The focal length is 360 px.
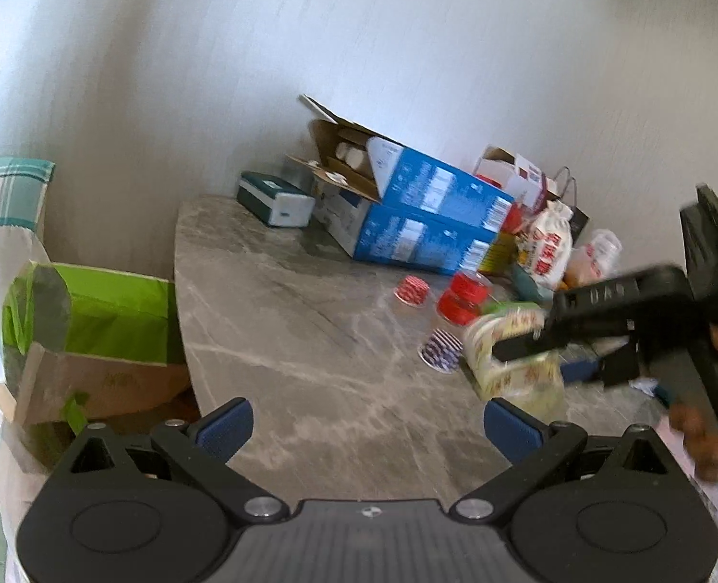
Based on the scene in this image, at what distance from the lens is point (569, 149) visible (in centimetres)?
106.3

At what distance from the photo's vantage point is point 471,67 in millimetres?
757

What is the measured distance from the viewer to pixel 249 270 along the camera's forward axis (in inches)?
17.54

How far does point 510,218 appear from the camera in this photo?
29.49 inches

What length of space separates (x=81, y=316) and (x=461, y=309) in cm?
47.7

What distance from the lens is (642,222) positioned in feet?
2.766

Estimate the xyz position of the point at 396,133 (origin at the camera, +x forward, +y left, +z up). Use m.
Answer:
(0.785, -0.087, 0.373)

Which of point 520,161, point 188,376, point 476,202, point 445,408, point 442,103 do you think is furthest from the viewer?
point 520,161

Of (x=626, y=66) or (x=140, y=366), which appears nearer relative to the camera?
(x=140, y=366)

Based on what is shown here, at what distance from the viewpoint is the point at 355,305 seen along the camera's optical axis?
1.511ft

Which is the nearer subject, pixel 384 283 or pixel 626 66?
pixel 384 283

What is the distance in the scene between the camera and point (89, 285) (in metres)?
0.305

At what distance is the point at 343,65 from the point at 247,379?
2.140 feet

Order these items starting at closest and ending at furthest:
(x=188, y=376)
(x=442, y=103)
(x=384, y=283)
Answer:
(x=188, y=376) → (x=384, y=283) → (x=442, y=103)

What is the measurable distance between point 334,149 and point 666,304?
0.681m

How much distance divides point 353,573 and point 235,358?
0.915 feet

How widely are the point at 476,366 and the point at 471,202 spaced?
36.8 cm

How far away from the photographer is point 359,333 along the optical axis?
402mm

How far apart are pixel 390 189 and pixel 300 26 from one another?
0.396 meters

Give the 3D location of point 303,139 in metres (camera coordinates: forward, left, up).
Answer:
(0.697, 0.117, 0.318)

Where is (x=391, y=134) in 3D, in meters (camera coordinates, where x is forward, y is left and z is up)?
(0.782, -0.073, 0.369)

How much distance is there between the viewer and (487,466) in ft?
0.911
